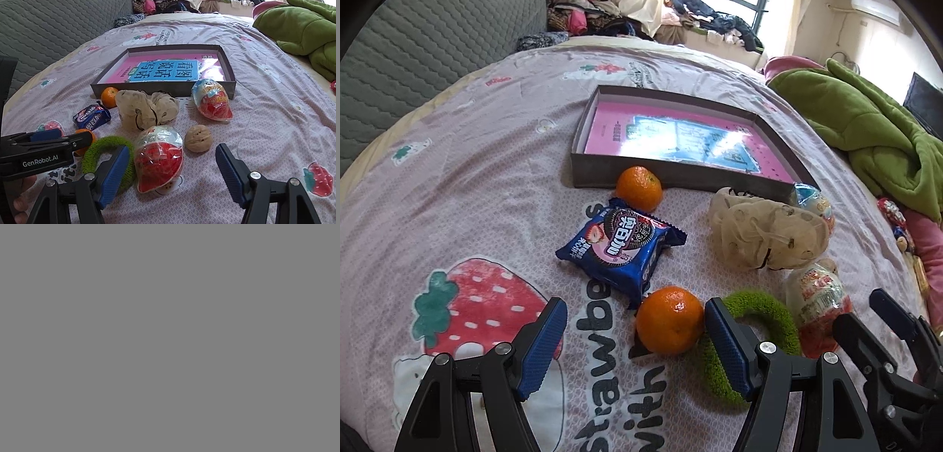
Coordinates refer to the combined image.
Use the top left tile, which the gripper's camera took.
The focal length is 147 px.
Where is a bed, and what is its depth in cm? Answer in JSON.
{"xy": [259, 132], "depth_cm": 18.4}
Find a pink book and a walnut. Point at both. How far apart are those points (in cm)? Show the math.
Pink book: pixel (165, 70), depth ≈ 34.6 cm
Walnut: pixel (198, 138), depth ≈ 15.9 cm
Difference across the image ≈ 13.1 cm
Depth difference = 34.6 − 15.9 = 18.7 cm
Distance = √(difference across the image² + depth difference²) = √(13.1² + 18.7²) = 22.8 cm
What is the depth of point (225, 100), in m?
0.19
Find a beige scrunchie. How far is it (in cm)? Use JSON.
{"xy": [146, 111], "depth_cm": 15.8}
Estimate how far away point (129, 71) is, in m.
0.37
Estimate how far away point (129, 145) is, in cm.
16.3
